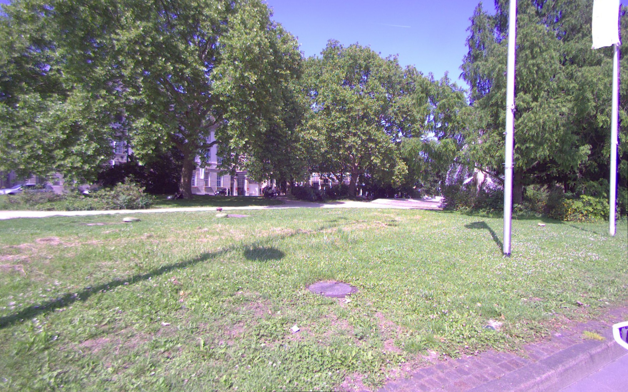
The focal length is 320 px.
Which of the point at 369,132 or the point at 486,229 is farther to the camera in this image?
the point at 369,132

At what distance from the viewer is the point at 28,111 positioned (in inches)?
722

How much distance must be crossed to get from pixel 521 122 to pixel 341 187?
109ft

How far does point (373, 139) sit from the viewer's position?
36.7m

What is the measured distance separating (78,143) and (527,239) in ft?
73.0

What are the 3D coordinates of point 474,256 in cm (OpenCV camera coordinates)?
(309, 109, 629)

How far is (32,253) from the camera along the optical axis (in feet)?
14.6

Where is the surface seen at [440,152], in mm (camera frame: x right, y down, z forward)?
(8202, -2901, 21312)

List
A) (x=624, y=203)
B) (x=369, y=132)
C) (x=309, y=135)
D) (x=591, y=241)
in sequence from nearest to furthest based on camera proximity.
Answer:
(x=591, y=241) → (x=624, y=203) → (x=309, y=135) → (x=369, y=132)

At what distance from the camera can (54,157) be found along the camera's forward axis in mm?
18334

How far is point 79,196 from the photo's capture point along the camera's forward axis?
716 inches

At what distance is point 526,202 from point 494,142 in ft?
17.4

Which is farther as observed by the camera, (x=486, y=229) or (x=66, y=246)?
(x=486, y=229)

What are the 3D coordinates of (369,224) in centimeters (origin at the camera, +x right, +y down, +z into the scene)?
(161, 76, 969)

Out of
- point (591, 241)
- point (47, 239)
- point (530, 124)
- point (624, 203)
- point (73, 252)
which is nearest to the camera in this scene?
point (73, 252)

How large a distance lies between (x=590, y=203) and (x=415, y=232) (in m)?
13.7

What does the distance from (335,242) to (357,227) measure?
2509 millimetres

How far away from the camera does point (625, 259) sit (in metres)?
6.80

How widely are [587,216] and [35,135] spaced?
2963 centimetres

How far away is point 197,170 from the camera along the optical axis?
64850 mm

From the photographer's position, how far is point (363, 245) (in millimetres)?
6407

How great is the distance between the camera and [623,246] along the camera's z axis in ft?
26.7

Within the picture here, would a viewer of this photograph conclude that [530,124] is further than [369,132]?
No
